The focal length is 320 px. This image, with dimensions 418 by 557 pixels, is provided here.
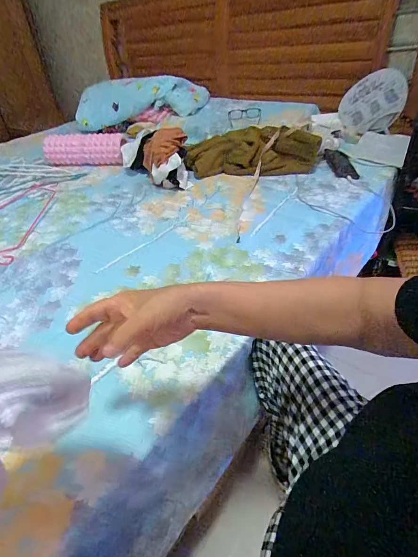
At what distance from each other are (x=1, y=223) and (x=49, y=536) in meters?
0.82

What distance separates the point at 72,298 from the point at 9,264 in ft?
0.78

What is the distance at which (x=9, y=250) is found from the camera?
814 millimetres

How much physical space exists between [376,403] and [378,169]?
0.94m

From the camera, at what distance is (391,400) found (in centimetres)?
32.0

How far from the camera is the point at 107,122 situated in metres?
1.54

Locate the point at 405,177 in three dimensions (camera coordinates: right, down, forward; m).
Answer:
(0.664, -0.340, 1.096)

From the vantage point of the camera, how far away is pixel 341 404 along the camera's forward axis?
519 millimetres

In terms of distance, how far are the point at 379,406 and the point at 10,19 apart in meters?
2.39

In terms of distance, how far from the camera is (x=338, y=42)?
127.8 cm

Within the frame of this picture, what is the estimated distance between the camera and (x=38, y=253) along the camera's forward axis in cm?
81.0

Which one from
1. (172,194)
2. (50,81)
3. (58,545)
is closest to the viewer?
(58,545)

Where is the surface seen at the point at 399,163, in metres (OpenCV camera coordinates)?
(0.608, -0.368, 1.035)

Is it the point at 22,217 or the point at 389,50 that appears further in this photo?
the point at 389,50

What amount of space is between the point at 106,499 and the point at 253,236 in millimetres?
602

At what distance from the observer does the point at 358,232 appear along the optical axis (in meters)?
0.90

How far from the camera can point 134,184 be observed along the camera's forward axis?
111.9cm

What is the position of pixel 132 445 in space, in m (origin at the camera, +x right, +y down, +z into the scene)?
(-0.103, 0.226, 0.440)

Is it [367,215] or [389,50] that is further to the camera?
[389,50]

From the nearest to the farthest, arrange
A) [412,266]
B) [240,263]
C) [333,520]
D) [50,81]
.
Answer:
1. [333,520]
2. [240,263]
3. [412,266]
4. [50,81]

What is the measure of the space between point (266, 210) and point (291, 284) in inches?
22.60

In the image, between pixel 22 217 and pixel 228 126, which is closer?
pixel 22 217

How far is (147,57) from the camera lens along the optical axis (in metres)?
1.98
